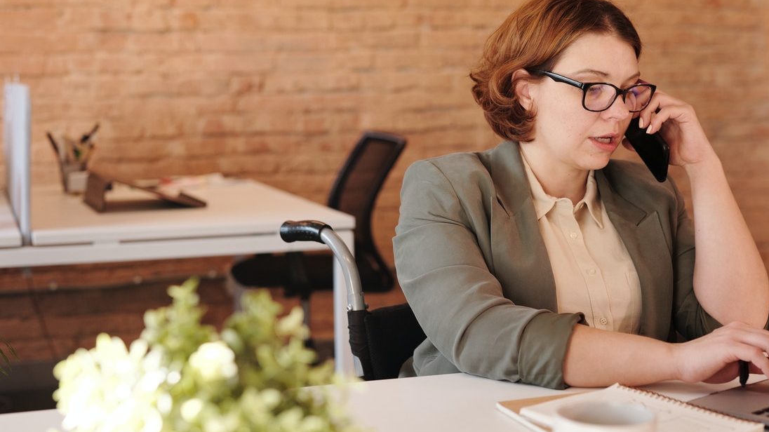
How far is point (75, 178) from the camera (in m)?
3.506
